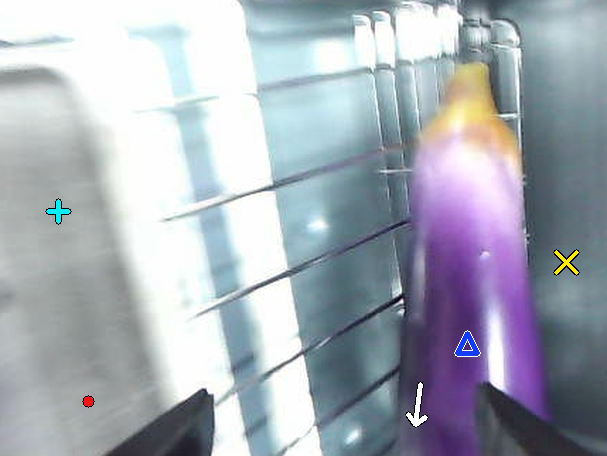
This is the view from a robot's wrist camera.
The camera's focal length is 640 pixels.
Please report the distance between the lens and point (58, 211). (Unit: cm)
19.6
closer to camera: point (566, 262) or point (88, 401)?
point (88, 401)
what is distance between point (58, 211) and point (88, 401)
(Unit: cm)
6.1
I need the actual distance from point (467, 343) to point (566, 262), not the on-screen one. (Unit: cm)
14.9
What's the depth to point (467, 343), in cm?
17.3
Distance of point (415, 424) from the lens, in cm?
18.1
